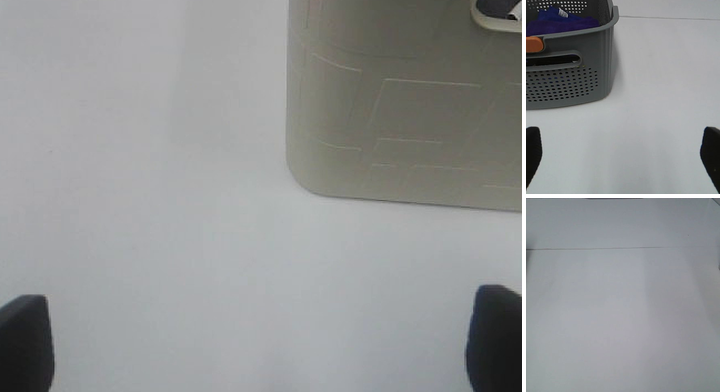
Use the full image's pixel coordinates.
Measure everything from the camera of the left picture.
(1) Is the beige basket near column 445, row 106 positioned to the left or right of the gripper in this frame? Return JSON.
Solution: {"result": "right"}
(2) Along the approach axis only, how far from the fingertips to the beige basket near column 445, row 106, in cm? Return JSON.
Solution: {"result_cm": 17}
